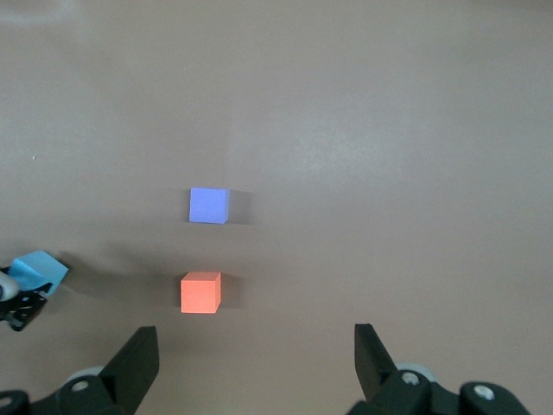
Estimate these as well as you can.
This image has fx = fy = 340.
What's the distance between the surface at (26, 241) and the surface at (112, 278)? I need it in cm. approx. 18.3 centimetres
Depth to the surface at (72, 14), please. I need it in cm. approx. 61.0 centimetres
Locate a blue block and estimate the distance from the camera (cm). (39, 270), 57.7 centimetres
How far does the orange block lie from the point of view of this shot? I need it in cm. approx. 59.8 centimetres
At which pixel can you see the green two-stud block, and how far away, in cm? green two-stud block not found
